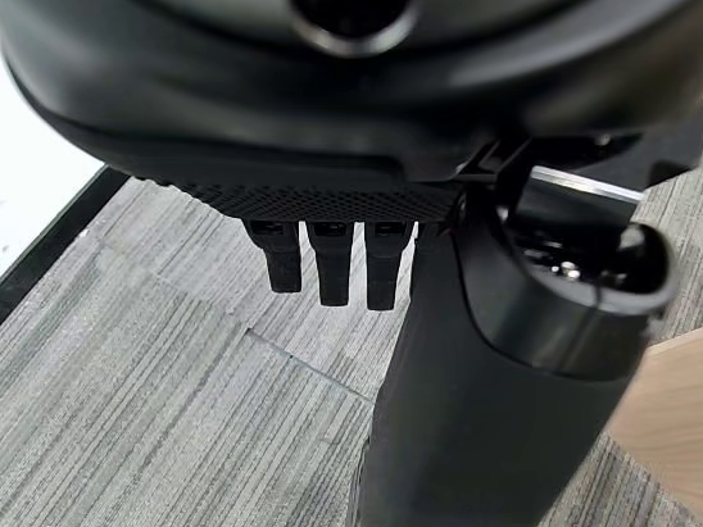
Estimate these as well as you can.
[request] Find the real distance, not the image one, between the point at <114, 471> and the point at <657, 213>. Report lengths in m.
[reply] 0.887 m
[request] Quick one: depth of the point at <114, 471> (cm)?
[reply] 50.5 cm
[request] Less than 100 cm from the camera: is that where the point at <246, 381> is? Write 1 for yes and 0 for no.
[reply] 1
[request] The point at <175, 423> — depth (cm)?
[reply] 52.7 cm
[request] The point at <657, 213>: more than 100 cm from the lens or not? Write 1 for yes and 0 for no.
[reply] 0
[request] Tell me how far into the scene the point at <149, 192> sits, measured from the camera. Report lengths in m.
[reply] 0.651 m
